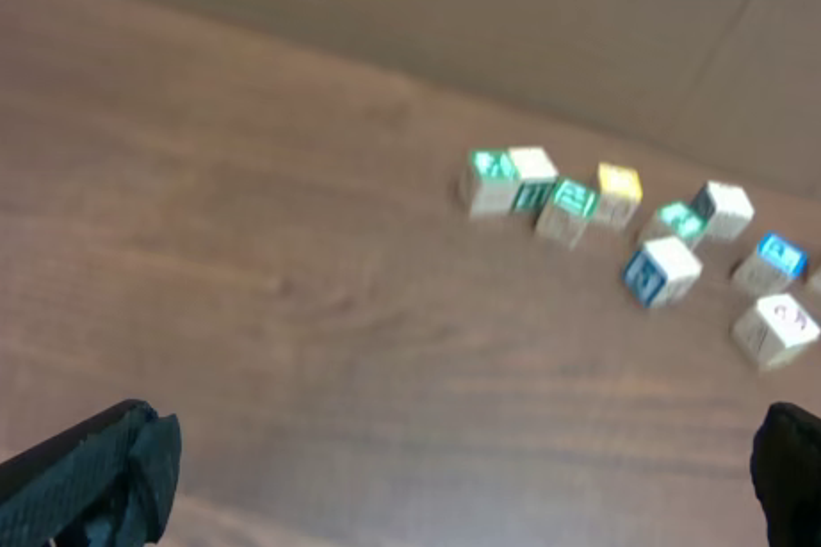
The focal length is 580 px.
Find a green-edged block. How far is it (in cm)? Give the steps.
Pixel: (572, 195)
Edge pixels: (555, 189), (596, 207)
Size in pixels = √((596 - 555)² + (207 - 189)²) = 45 px
True size ≈ 3.0 cm
Distance from the camera = focal length · true size / size in pixels = 580 · 3.0 / 45 = 38.7 cm
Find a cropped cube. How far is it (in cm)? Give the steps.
Pixel: (663, 271)
Edge pixels: (637, 296), (686, 247)
Size in pixels = √((686 - 637)² + (296 - 247)²) = 69 px
True size ≈ 4.5 cm
Distance from the camera = focal length · true size / size in pixels = 580 · 4.5 / 69 = 37.8 cm
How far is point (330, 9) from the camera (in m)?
0.503
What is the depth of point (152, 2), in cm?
53.2
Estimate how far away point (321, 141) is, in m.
0.417
